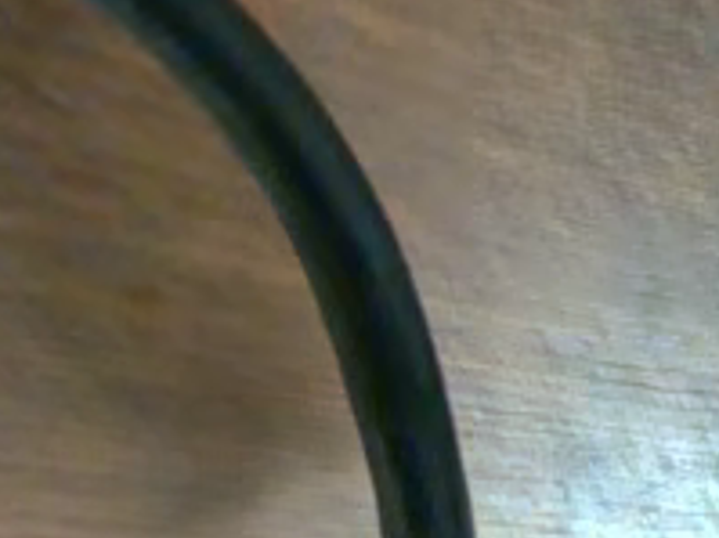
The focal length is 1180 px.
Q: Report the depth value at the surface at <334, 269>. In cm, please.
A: 8.9 cm
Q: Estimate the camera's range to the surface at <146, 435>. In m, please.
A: 0.100 m
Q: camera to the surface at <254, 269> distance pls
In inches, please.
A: 3.8 in
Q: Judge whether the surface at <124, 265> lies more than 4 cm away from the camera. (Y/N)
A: Y
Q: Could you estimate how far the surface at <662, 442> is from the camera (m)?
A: 0.108 m
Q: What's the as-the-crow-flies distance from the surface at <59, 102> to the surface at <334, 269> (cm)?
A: 2.3 cm
